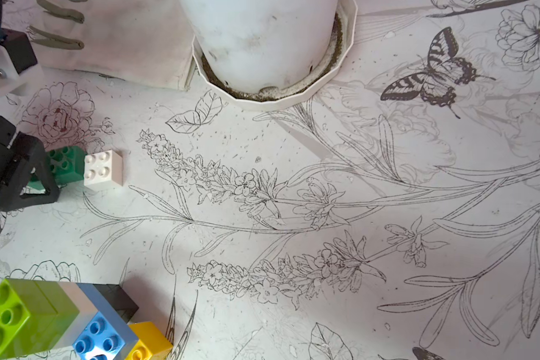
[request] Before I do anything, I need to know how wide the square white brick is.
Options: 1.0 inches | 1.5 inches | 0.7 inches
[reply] 1.5 inches
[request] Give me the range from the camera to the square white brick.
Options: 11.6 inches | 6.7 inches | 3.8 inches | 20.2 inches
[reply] 11.6 inches
